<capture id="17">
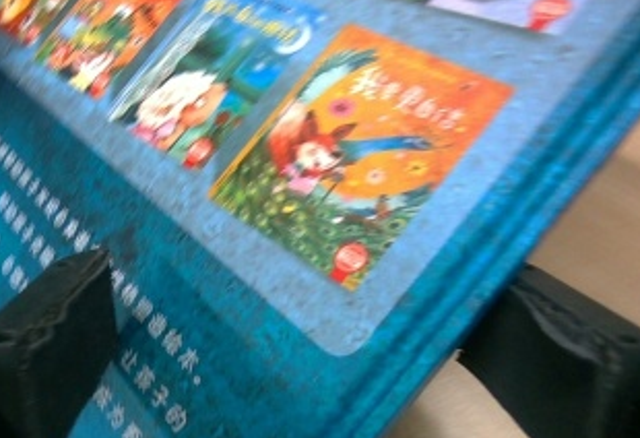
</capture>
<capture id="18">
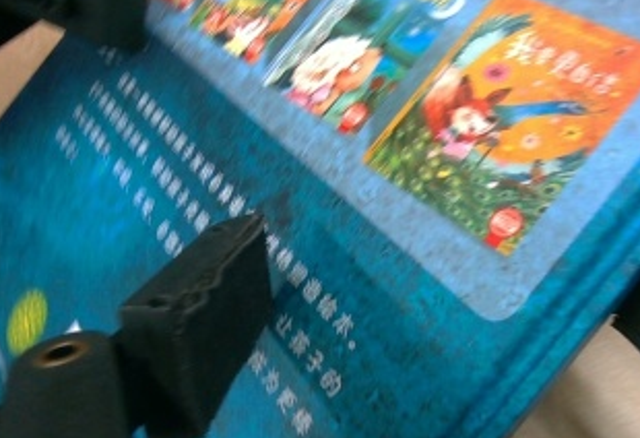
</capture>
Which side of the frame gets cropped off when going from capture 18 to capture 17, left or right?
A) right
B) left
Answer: B)
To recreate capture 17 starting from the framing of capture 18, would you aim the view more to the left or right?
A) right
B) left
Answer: A)
